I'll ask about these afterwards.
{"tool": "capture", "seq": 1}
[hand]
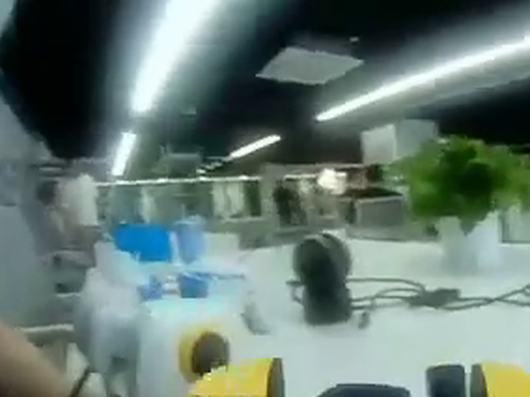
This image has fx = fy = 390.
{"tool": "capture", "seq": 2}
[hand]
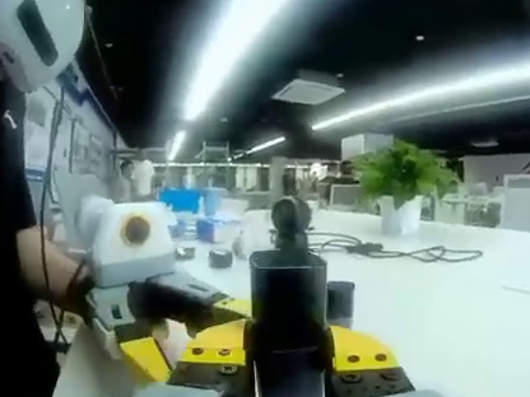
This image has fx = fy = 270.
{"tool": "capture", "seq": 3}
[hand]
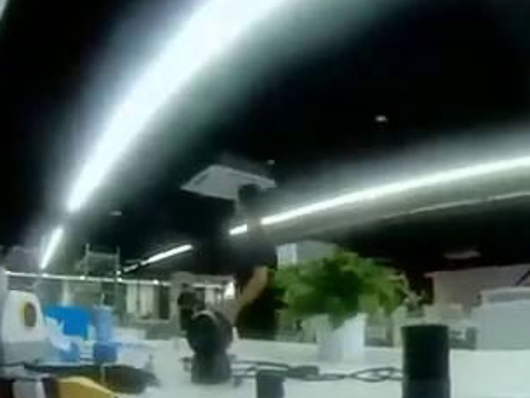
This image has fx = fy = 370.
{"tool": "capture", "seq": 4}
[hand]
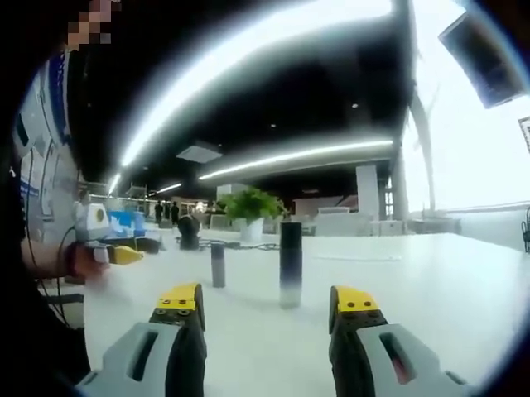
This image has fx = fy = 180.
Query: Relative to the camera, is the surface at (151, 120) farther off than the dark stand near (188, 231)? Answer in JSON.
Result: {"estimate": true}
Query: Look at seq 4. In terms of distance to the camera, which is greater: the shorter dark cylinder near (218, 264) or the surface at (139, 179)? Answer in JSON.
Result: {"estimate": "surface at (139, 179)"}
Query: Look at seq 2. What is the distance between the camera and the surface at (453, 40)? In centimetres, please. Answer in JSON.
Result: {"estimate_cm": 207.6}
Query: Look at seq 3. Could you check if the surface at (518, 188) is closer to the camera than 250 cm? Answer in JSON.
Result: {"estimate": false}
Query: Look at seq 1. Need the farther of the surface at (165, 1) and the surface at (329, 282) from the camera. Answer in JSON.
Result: {"estimate": "surface at (165, 1)"}
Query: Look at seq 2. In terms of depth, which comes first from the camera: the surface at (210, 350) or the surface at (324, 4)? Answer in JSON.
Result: {"estimate": "surface at (210, 350)"}
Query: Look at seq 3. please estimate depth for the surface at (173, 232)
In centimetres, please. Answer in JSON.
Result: {"estimate_cm": 560.5}
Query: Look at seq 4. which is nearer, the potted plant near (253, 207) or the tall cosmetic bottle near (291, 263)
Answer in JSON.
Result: {"estimate": "tall cosmetic bottle"}
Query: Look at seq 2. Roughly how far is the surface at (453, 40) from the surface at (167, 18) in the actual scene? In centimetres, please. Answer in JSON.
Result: {"estimate_cm": 312.2}
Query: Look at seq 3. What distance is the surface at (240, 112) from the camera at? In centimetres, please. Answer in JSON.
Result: {"estimate_cm": 321.1}
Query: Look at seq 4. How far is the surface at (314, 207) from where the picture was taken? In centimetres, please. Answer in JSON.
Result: {"estimate_cm": 518.4}
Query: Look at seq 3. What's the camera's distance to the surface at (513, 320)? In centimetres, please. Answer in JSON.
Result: {"estimate_cm": 111.6}
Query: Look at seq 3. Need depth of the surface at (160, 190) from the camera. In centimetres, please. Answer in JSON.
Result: {"estimate_cm": 458.4}
